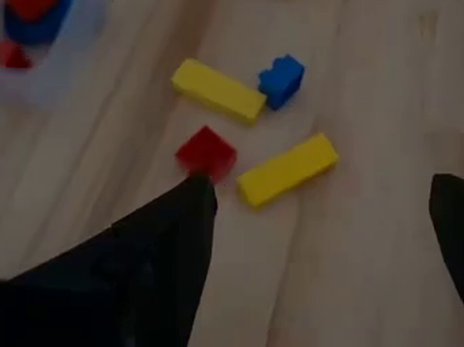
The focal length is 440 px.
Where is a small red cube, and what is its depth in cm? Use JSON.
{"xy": [208, 152], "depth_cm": 31.0}
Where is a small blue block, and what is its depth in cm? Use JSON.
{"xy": [281, 77], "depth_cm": 33.4}
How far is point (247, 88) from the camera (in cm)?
34.5
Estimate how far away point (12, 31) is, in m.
0.334
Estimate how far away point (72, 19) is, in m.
0.301
